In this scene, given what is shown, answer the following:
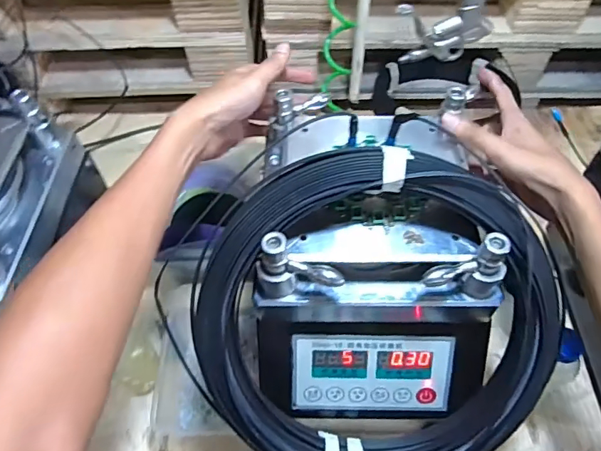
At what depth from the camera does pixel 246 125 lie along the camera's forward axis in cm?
50.2

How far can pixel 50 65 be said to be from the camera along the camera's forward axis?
1026 millimetres

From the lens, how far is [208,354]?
0.413 m

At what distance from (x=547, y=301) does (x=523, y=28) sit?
649 mm

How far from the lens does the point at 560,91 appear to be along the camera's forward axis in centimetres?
97.8

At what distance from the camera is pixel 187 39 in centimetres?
90.5

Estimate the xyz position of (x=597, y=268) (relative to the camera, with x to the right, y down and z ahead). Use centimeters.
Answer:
(24.3, 3.4, 38.3)

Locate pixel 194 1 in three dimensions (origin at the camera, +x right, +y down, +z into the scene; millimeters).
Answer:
(-192, -405, 828)

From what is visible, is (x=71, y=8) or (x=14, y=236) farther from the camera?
(x=71, y=8)

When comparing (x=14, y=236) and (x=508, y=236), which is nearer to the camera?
(x=508, y=236)

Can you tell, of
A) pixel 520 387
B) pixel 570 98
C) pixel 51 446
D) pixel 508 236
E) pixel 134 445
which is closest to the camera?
pixel 51 446

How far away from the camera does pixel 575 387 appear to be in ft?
1.962

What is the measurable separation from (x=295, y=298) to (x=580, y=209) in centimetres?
25.5

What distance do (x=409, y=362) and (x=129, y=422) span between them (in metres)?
0.354

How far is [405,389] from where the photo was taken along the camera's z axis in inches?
18.54

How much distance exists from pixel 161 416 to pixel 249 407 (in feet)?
0.691

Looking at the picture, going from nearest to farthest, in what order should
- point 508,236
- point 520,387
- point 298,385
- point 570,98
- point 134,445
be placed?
point 508,236
point 520,387
point 298,385
point 134,445
point 570,98

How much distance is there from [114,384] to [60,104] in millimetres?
736

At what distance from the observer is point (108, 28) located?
0.910m

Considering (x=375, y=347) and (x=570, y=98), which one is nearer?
(x=375, y=347)

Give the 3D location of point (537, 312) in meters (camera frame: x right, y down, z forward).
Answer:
(0.199, 0.072, 0.397)

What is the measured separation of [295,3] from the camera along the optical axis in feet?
2.636

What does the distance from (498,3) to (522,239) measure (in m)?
0.732
